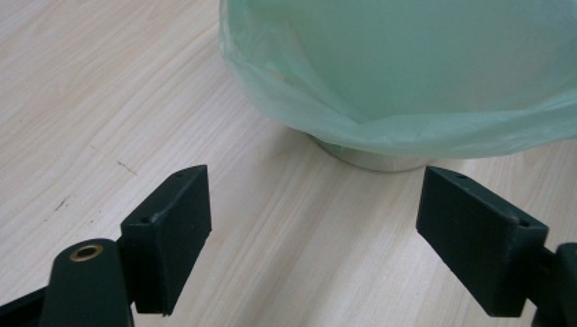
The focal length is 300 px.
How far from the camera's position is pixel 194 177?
0.290ft

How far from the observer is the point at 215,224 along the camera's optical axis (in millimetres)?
206

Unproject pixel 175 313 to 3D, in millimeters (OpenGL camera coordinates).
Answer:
(-70, -93, -183)

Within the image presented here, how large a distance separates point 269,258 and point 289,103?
103 millimetres

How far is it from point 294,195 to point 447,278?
11.6 centimetres

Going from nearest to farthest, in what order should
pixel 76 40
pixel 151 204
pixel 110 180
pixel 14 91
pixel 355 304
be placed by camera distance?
pixel 151 204 → pixel 355 304 → pixel 110 180 → pixel 14 91 → pixel 76 40

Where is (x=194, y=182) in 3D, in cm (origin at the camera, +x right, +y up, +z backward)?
(-2.8, -0.5, -8.7)

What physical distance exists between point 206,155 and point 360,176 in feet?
0.386

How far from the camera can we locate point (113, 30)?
10.83 inches

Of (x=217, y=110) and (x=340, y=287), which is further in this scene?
(x=217, y=110)

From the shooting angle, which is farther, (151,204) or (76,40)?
(76,40)

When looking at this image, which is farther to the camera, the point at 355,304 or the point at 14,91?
the point at 14,91

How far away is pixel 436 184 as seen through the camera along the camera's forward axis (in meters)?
0.091

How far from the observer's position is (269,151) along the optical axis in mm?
231

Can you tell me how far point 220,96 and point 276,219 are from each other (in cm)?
11.4

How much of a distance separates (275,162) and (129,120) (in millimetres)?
122

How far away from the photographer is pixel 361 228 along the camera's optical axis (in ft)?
0.686

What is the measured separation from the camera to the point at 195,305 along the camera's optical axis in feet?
0.607

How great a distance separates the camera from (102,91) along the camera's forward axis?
0.247 m

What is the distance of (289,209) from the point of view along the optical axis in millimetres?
213

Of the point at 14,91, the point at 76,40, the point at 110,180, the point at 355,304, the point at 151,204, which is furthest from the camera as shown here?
the point at 76,40

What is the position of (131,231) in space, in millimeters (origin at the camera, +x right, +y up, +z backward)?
(-35, -15, -67)

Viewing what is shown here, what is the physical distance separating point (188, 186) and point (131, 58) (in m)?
0.232
